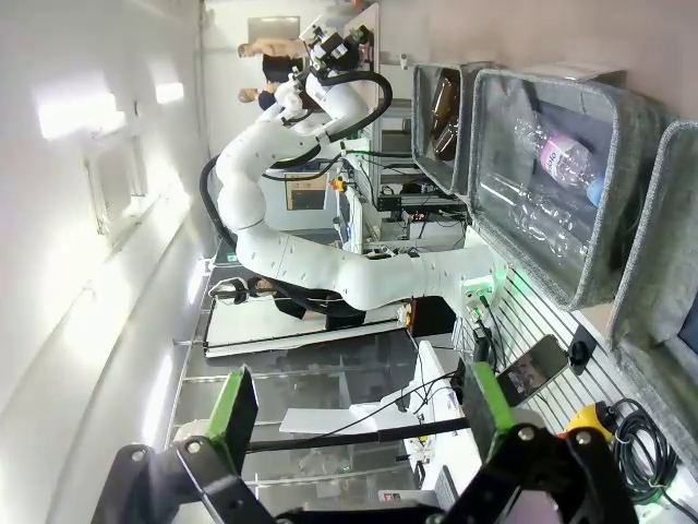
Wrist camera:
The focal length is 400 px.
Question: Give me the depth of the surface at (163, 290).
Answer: 344.0 centimeters

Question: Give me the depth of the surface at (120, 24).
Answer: 241.4 centimeters

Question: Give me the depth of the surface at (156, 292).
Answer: 328.4 centimeters

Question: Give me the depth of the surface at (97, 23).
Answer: 204.7 centimeters

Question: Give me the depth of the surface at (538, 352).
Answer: 63.4 centimeters

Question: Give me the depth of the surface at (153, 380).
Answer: 297.3 centimeters

